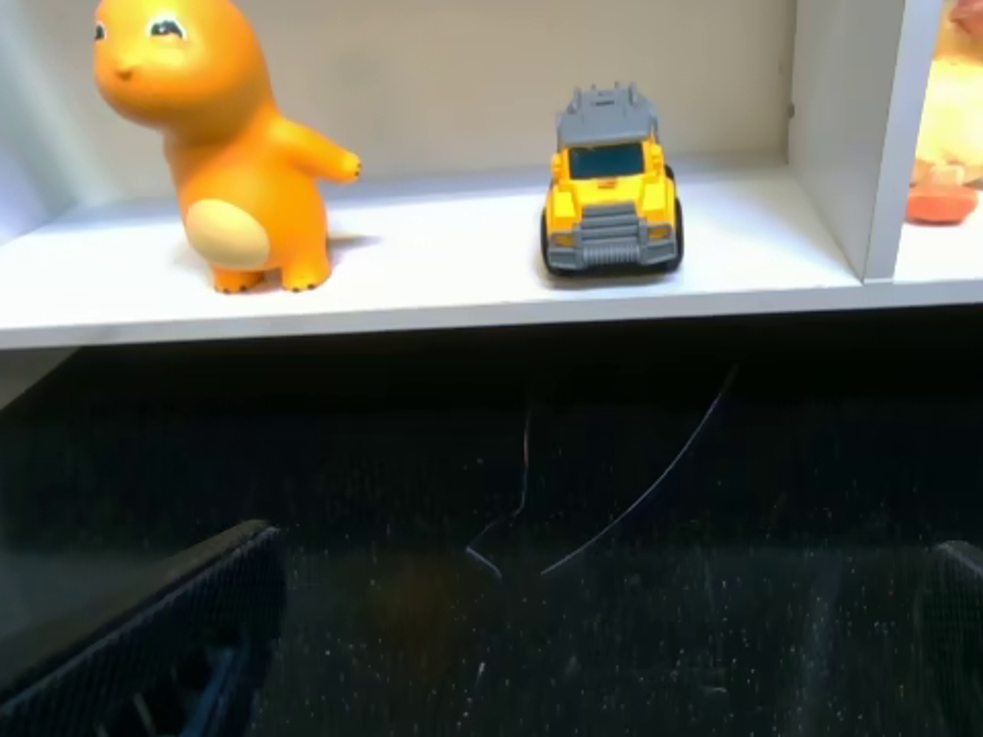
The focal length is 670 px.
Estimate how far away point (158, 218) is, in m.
0.459
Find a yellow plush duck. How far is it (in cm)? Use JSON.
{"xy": [975, 103], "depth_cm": 31.7}
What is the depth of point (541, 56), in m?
0.428
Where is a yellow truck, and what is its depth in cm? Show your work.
Location: (613, 181)
Opposite edges: (548, 182), (673, 176)
Size in the image = √((673 − 548)² + (182 − 176)²) = 125 px
Actual size ≈ 5.5 cm
Depth = focal length × actual size ÷ size in the image = 670 × 5.5 ÷ 125 = 29.5 cm
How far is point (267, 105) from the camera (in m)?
0.302
